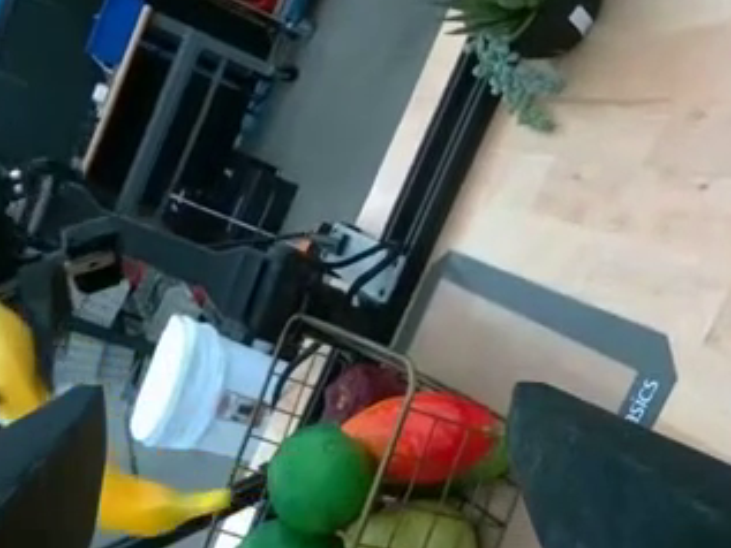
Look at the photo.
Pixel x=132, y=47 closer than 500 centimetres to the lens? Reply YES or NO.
YES
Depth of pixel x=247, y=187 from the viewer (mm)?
About 3697 millimetres.
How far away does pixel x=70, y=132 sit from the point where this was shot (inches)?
Estimated at 163.3 inches.
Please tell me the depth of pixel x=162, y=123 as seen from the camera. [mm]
Maybe 3998 millimetres.
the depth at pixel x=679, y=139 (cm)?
About 50.7 centimetres.
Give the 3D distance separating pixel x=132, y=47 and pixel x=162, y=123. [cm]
About 43.8 centimetres.
